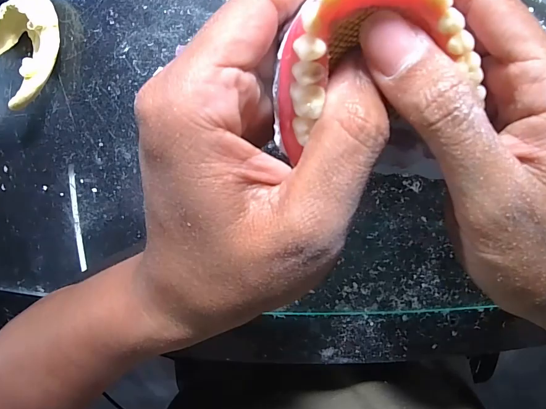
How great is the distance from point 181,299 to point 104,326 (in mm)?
48

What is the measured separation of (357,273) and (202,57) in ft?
0.450

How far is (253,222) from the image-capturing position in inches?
3.93

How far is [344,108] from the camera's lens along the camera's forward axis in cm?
9.2

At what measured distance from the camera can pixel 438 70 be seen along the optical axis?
84 mm

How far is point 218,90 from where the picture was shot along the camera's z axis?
0.090 meters

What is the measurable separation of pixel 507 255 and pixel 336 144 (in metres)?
0.058

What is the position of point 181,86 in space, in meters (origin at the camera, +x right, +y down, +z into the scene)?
(-0.022, -0.029, 0.087)

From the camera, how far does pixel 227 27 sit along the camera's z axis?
3.55 inches

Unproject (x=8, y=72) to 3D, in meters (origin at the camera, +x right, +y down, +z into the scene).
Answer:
(-0.165, -0.083, 0.183)

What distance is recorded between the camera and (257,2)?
0.092m

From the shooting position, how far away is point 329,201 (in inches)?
3.65

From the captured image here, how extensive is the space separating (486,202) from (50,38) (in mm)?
213

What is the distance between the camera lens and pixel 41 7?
6.24 inches

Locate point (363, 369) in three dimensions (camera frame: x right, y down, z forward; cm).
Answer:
(7.0, 12.9, 27.1)

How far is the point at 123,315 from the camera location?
0.131m
